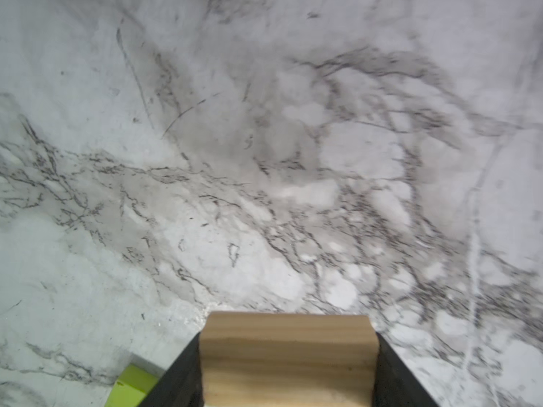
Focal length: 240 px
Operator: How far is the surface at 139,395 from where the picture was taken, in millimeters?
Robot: 182 mm
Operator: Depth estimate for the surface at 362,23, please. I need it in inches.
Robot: 6.1 in
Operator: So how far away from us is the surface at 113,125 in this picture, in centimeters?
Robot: 17.6 cm
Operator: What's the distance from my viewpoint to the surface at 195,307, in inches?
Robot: 7.4 in
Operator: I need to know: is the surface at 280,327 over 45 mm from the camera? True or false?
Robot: True
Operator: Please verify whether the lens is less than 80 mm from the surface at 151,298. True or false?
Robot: False
